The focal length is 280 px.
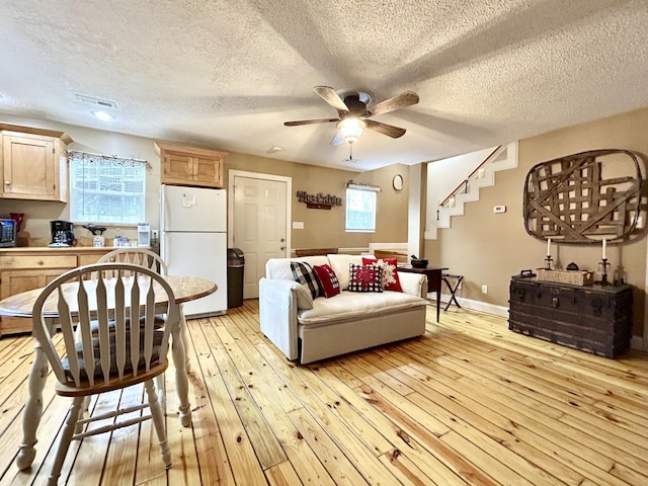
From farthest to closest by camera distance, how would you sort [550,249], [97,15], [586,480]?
[550,249], [97,15], [586,480]

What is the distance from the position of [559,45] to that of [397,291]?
2368mm

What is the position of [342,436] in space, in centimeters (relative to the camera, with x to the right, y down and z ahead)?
(11, 109, 160)

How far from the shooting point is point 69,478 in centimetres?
130

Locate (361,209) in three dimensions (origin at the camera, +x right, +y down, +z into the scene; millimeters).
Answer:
(797, -712, 5969)

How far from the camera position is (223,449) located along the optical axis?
150 centimetres

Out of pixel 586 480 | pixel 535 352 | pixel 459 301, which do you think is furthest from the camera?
pixel 459 301

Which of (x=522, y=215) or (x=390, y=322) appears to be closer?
(x=390, y=322)

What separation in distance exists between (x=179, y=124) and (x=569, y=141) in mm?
4541

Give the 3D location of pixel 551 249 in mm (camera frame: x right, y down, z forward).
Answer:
(2752, 80, 3443)

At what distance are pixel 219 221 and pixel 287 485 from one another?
3.16 m

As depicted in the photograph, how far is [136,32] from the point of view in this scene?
6.07ft

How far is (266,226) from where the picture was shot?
192 inches

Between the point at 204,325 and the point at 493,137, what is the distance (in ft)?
14.1

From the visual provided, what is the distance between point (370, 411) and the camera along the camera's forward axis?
1.83m

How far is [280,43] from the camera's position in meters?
1.91

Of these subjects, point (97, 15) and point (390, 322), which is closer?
point (97, 15)

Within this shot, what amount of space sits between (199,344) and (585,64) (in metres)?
4.01

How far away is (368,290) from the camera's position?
307 centimetres

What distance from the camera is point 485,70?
2.19 m

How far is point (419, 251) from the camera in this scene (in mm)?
4832

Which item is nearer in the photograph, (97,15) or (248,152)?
(97,15)

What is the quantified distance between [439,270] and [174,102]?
3548mm
